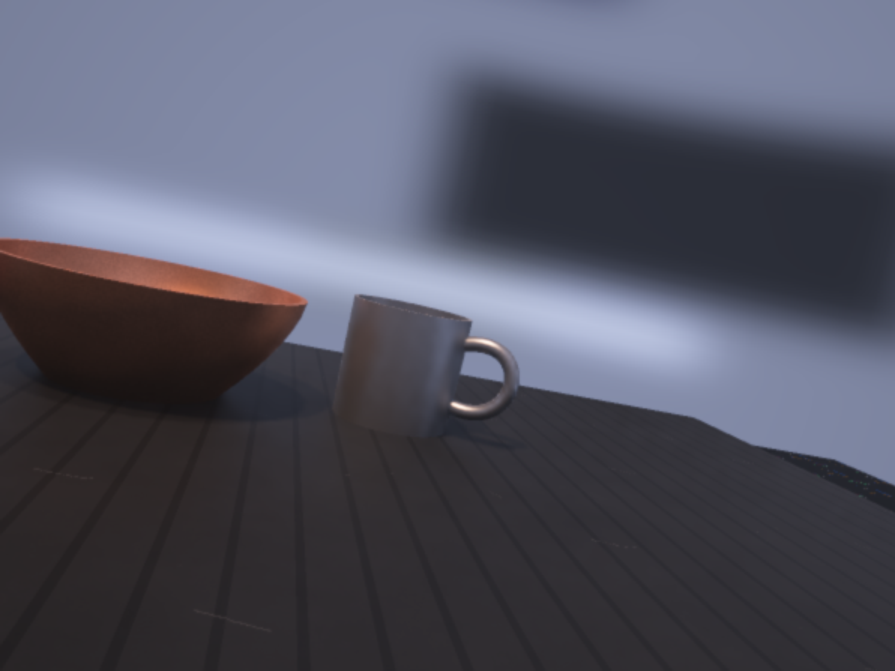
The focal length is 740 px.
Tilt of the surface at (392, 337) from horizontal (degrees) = 90°
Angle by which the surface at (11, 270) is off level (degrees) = 76°
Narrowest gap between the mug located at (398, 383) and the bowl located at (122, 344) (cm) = 2.8cm
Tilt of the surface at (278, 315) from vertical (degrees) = 13°
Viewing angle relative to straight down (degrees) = 84°
